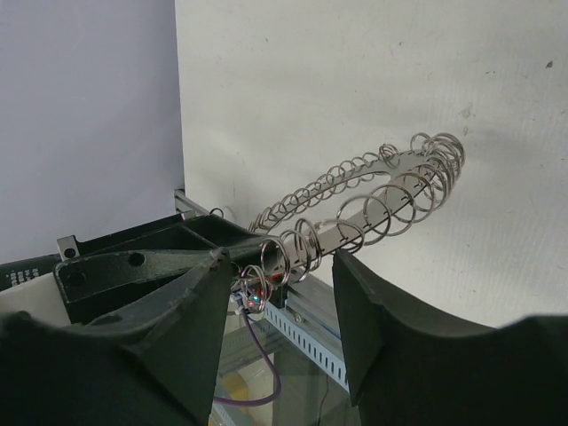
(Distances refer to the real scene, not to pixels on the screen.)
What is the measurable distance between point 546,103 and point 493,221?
8.3 cm

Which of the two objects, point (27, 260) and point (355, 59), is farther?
point (355, 59)

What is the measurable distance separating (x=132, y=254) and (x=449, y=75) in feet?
0.819

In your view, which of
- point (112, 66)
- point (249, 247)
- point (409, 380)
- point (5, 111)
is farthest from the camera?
point (112, 66)

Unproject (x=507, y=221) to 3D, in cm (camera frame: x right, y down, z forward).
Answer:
(15.6, 0.4, 24.0)

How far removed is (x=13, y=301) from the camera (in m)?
0.190

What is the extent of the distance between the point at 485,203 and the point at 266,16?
0.327 metres

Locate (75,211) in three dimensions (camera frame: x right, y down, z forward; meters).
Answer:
(-0.400, -0.007, 0.654)

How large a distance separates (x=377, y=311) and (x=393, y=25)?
10.87 inches

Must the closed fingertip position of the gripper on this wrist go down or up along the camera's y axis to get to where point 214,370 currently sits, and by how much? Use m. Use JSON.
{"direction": "down", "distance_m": 0.034}

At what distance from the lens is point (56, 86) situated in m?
0.580

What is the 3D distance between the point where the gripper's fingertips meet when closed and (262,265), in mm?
36

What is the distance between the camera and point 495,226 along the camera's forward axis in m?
0.247

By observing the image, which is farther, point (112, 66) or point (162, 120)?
point (162, 120)

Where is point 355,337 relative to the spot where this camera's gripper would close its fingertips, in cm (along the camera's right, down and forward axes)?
(2.2, 1.9, -4.6)

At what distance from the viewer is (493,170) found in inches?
9.50

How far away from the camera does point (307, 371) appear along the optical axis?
0.757m

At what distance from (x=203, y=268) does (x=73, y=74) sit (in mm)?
636

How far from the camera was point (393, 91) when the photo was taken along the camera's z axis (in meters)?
0.293

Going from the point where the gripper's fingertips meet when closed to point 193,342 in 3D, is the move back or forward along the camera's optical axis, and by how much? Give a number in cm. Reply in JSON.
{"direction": "back", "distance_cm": 6.1}

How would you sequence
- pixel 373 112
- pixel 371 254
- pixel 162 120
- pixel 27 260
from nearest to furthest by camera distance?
1. pixel 27 260
2. pixel 373 112
3. pixel 371 254
4. pixel 162 120

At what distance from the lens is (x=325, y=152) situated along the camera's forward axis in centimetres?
37.2

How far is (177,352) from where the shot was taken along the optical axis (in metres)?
0.076

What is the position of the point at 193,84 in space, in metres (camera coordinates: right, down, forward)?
(-0.162, -0.229, 0.603)

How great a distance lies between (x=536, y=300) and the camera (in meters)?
0.234

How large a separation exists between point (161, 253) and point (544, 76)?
0.252 metres

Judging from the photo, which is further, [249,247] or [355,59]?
[355,59]
